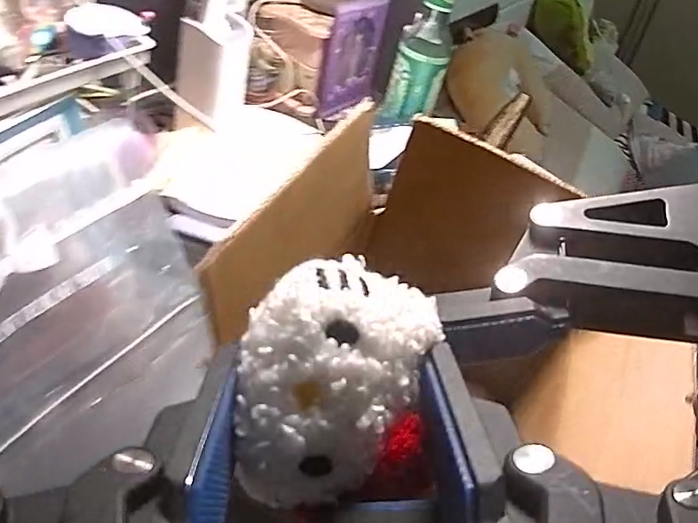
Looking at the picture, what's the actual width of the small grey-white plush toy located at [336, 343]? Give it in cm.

3.4 centimetres

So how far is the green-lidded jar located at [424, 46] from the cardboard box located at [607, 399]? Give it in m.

0.360 metres or so.

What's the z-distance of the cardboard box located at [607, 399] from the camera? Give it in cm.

That's 22.1 centimetres.

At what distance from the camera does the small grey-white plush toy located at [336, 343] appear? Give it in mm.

Close to 104 millimetres.

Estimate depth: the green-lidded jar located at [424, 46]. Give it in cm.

It's 48.4 centimetres away.

